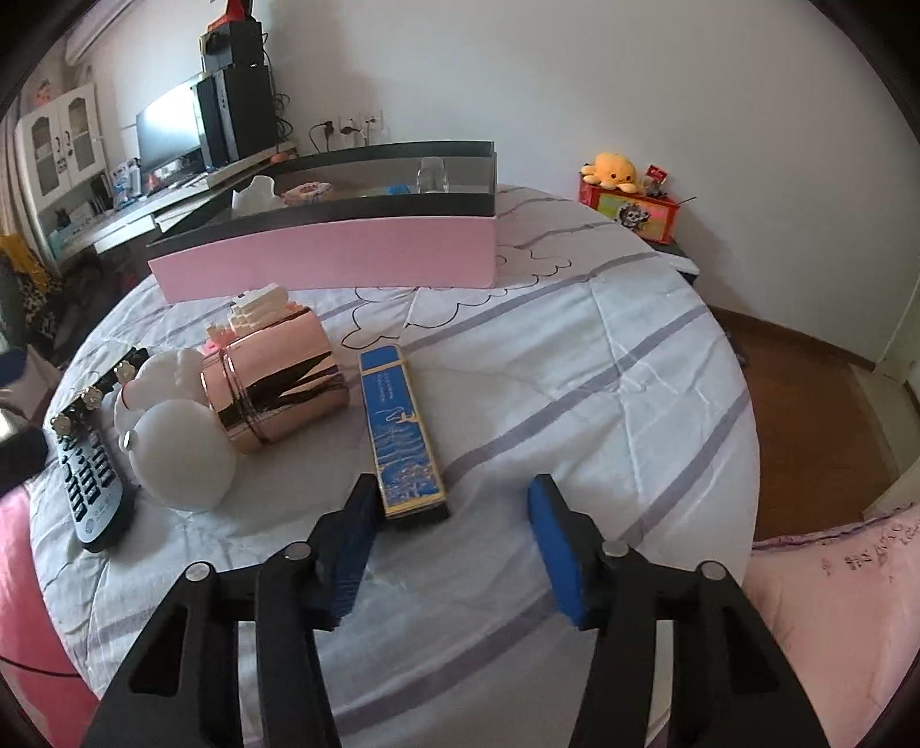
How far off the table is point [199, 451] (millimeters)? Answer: Its height is 25 mm.
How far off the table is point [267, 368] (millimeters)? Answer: Its height is 32 mm.
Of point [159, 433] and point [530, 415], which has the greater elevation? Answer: Point [159, 433] is higher.
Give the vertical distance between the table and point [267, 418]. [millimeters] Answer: Its height is 19 mm.
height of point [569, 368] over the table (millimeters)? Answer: It's 0 mm up.
